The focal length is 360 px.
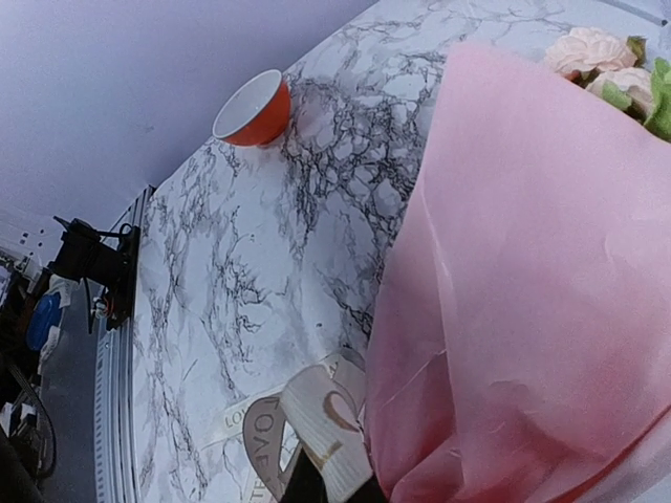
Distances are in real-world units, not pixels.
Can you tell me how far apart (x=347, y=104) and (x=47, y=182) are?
638 mm

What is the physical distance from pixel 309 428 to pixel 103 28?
0.661 metres

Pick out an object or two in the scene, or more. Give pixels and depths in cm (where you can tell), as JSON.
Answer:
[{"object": "flowers", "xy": [600, 55], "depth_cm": 16.5}, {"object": "orange bowl", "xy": [255, 108]}, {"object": "pink paper", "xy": [524, 293], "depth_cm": 10.8}]

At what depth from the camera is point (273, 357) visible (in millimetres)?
280

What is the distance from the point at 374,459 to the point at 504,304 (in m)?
0.099

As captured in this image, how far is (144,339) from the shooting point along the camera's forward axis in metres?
0.415

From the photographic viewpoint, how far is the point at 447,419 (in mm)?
146

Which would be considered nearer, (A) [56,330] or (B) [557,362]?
(B) [557,362]

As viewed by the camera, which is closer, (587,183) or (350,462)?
(350,462)

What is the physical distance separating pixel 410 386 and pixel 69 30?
0.689 m

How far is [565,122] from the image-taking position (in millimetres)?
109

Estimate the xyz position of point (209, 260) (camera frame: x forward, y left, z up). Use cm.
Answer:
(40.3, 13.5, -1.3)

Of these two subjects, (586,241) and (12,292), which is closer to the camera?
(586,241)

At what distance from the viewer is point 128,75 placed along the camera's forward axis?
0.521 meters

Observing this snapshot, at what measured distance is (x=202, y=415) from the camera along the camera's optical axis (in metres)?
0.295

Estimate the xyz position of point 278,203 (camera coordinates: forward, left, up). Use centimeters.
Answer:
(37.5, 5.0, 4.7)

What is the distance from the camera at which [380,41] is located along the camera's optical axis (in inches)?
16.82

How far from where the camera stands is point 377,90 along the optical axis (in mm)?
373
